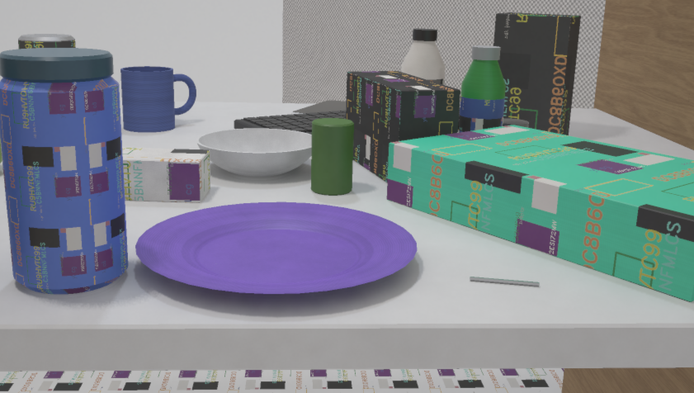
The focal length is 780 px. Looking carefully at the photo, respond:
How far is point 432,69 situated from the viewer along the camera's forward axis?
932mm

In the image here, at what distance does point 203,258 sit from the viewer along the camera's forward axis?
1.811 ft

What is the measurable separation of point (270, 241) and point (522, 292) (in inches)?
7.59

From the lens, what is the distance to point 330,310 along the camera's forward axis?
0.48 m

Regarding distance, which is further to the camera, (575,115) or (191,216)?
(575,115)

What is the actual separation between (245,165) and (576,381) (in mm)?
887

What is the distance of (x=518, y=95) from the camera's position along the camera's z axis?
1.01m

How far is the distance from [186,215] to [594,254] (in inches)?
12.26

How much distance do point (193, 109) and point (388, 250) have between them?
0.71m

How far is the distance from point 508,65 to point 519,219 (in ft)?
1.47

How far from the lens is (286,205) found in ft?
2.14

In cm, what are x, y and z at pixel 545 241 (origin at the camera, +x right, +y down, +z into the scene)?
(15.1, 3.4, 59.0)

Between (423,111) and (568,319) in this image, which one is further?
(423,111)

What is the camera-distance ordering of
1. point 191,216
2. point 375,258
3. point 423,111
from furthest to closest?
point 423,111 > point 191,216 > point 375,258

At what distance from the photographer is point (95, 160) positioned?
0.48m

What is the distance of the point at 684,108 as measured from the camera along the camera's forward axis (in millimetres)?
1017

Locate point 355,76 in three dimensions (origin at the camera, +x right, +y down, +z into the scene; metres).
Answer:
(0.009, -0.133, 0.859)

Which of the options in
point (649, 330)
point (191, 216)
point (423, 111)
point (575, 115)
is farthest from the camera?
point (575, 115)

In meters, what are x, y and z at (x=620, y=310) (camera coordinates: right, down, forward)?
(0.174, 0.072, 0.492)

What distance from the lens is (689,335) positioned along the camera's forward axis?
1.562ft

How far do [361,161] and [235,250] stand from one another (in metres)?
0.32

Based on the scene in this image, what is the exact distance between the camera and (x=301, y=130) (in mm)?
961

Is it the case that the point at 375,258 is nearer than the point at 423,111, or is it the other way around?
the point at 375,258
